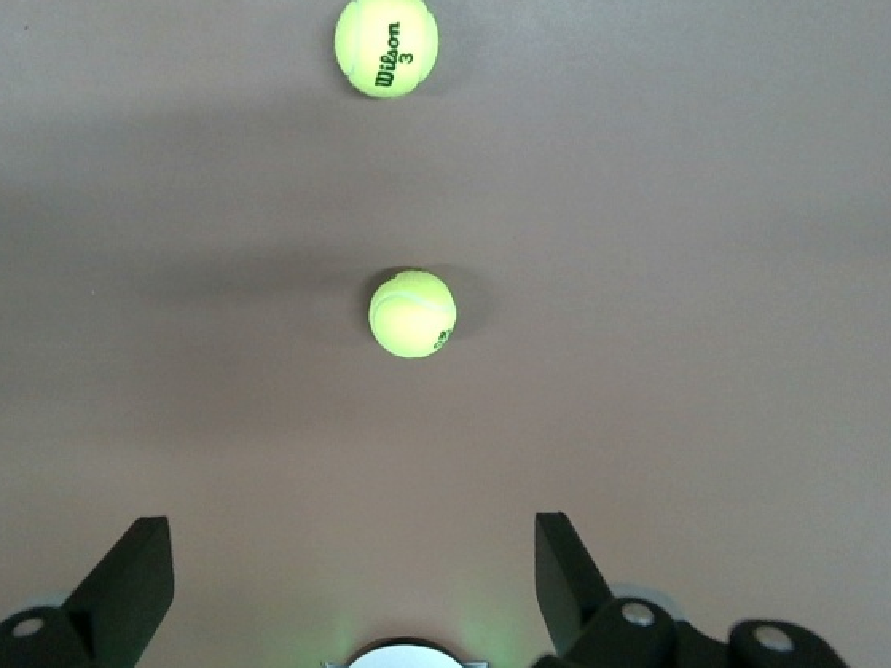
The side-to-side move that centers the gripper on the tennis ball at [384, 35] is 7 millimetres right.
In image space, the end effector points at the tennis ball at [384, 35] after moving up.
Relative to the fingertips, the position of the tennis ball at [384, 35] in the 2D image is higher.
